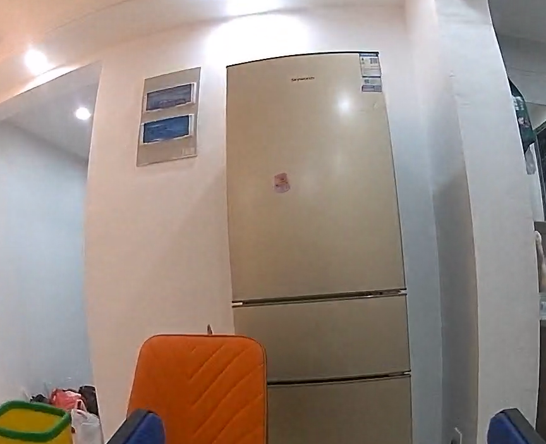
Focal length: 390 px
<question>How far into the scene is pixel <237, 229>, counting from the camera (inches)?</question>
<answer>46.5in</answer>
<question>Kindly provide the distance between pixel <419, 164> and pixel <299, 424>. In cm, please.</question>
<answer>120.3cm</answer>
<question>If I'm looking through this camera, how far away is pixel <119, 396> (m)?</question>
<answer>1.686m</answer>
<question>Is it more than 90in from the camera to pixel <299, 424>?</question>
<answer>no</answer>
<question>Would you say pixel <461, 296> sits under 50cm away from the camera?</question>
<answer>no</answer>
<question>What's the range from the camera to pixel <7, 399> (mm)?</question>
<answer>2287mm</answer>
